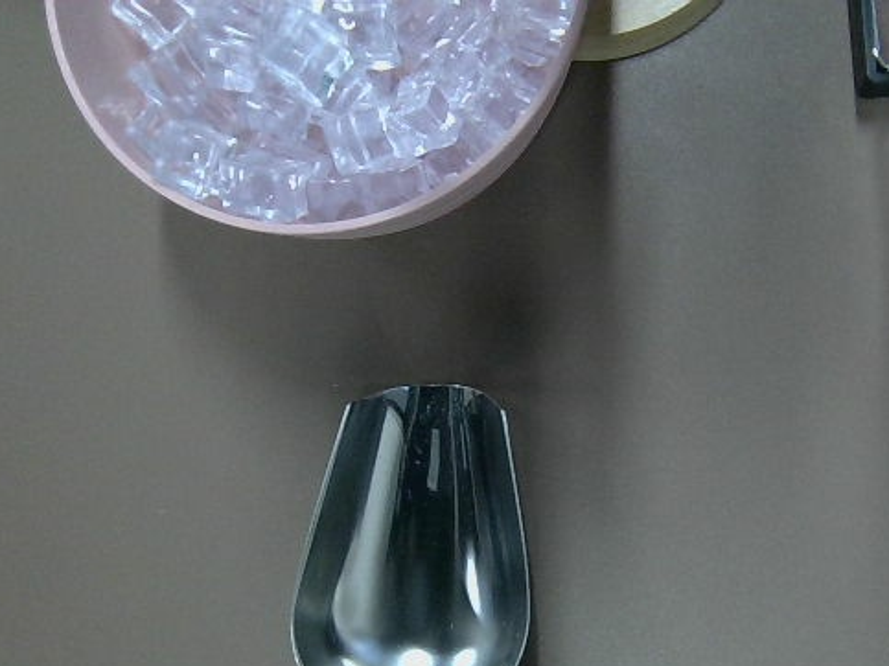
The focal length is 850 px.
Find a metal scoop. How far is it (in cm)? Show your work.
Location: (415, 597)
Edge pixels: (293, 634), (527, 634)
Size in pixels = 527 − 293 = 234 px
Real size ≈ 9.6 cm
Depth = focal length × real size / size in pixels = 850 × 9.6 / 234 = 34.9 cm
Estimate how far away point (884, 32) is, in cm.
36.8
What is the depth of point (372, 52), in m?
0.33
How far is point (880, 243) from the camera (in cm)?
37.0
